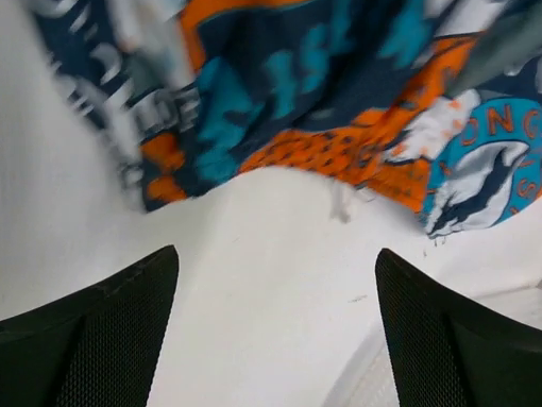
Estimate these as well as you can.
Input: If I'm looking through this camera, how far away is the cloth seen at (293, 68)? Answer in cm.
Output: roughly 18.1 centimetres
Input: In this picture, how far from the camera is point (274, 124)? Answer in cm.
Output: roughly 19.6 centimetres
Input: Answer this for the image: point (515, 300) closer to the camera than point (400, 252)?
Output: no
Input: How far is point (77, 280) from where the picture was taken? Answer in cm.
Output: roughly 24.0 centimetres
